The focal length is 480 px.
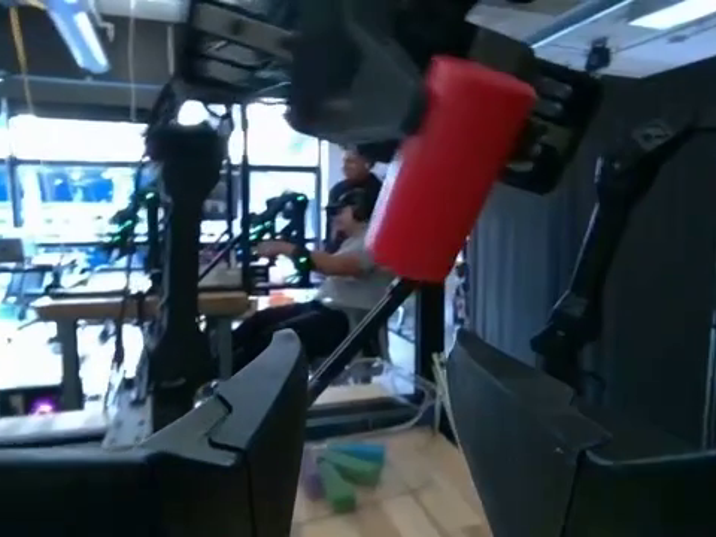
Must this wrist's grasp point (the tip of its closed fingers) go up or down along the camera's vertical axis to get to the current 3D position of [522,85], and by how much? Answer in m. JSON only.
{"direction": "up", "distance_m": 0.071}

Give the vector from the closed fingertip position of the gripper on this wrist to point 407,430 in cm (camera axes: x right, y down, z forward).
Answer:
(6.7, 21.1, 58.1)

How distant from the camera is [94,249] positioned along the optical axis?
11.782 ft

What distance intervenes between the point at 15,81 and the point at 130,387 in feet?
12.856

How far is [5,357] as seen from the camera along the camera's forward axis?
3193 mm

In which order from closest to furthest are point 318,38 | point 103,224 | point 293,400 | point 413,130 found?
1. point 293,400
2. point 413,130
3. point 318,38
4. point 103,224

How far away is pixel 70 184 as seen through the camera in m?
3.627

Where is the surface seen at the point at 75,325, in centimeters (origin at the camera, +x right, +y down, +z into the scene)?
(-111.4, 22.6, 183.3)

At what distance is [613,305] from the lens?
224.7cm

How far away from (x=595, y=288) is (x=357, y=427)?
1.449 ft

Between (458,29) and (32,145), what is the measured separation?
4272 millimetres

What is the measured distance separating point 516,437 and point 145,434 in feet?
2.110

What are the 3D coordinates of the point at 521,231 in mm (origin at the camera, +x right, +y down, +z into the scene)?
(912, -204, 2760)

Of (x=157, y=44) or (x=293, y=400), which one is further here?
(x=157, y=44)

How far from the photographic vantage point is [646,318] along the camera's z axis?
2.093 metres

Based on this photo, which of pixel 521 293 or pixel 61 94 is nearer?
pixel 521 293

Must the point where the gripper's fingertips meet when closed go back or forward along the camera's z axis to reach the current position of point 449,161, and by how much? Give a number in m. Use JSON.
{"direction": "forward", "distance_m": 0.029}

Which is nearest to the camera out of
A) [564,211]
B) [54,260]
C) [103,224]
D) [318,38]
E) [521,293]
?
[318,38]

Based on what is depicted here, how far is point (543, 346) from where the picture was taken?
0.801 metres

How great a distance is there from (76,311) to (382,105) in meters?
1.995

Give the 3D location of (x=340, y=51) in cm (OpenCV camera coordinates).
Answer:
(-0.7, -8.2, 18.3)

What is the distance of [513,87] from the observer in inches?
5.32

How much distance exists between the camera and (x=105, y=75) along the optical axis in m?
3.753

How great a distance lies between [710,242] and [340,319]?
1488mm

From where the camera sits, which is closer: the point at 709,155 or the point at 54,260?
the point at 709,155

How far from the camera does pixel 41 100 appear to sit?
3578 mm

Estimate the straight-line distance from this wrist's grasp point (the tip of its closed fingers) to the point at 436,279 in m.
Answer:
0.048
